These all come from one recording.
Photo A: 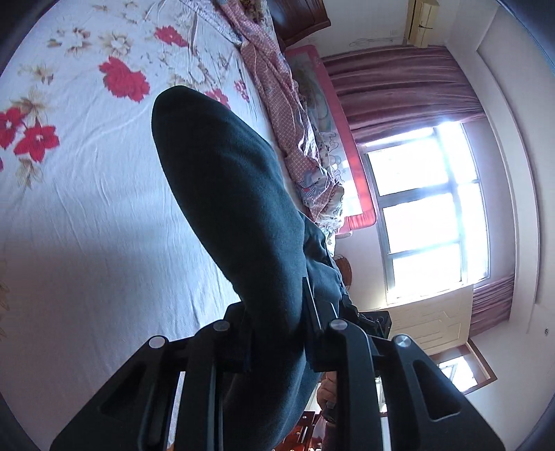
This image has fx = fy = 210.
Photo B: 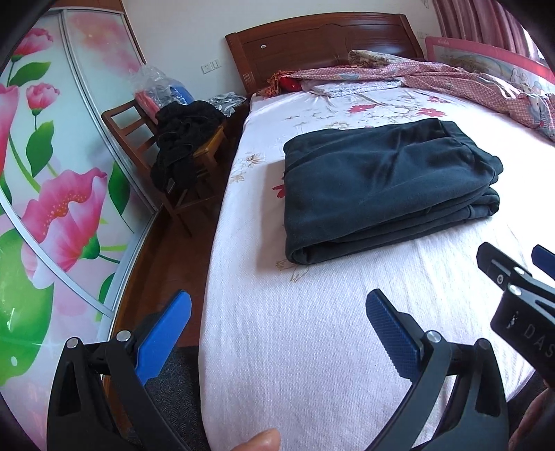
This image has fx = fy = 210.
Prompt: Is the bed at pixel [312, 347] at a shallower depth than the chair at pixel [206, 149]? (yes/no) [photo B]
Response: yes

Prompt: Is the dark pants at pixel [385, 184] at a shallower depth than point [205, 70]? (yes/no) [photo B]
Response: yes

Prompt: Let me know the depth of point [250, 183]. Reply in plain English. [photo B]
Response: That's 37.5 centimeters.

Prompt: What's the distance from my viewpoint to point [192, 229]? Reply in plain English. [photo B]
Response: 125.2 centimeters from the camera.

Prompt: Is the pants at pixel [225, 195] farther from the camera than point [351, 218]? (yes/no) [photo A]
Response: no

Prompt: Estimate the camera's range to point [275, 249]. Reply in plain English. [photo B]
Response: About 24.7 centimeters from the camera.

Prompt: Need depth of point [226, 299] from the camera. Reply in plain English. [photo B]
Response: Estimated at 21.5 centimeters.

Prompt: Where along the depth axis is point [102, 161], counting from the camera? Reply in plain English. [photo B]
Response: Estimated at 87.1 centimeters.

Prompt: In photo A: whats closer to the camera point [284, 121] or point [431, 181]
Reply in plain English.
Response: Point [284, 121] is in front.

